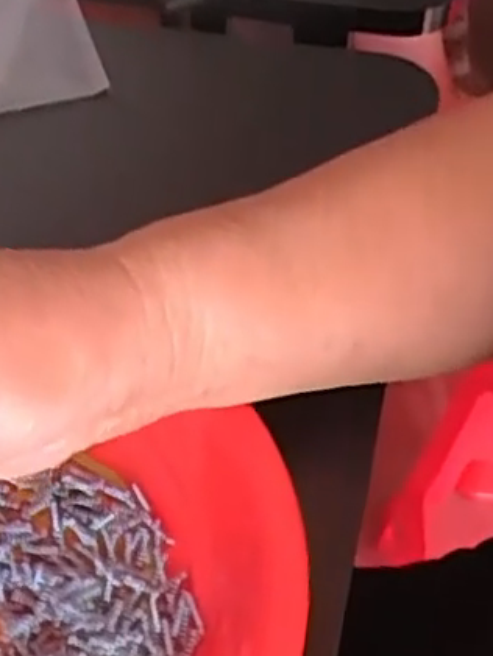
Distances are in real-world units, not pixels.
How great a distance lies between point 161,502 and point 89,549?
1.12 inches

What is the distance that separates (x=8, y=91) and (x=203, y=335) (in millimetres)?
263

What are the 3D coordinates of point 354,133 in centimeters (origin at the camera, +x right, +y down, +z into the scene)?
(5.4, -9.7, 50.0)

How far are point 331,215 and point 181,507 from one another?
0.345ft

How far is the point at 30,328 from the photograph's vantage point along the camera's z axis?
0.215m

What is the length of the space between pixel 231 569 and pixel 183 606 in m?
0.019

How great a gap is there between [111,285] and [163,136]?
27.0 centimetres

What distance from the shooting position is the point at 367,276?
0.956 feet

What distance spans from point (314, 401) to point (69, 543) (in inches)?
3.68

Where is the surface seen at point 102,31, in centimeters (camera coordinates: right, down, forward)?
(-7.4, -15.2, 50.2)

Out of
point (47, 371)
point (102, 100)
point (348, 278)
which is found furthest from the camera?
point (102, 100)

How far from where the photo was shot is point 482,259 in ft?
0.997

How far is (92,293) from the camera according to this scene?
0.231 metres

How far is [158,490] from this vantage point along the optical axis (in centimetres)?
32.1

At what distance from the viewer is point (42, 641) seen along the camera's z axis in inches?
11.29

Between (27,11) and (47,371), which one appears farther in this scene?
(27,11)

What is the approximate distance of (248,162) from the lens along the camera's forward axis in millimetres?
511

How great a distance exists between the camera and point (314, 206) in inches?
11.59

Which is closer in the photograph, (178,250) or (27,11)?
(178,250)

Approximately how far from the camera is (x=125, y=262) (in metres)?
0.245

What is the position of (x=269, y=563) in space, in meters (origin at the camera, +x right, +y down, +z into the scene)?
(0.007, 0.072, 0.294)

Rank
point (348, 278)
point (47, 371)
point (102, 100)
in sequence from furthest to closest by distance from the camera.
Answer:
point (102, 100) → point (348, 278) → point (47, 371)

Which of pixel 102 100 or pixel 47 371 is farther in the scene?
pixel 102 100
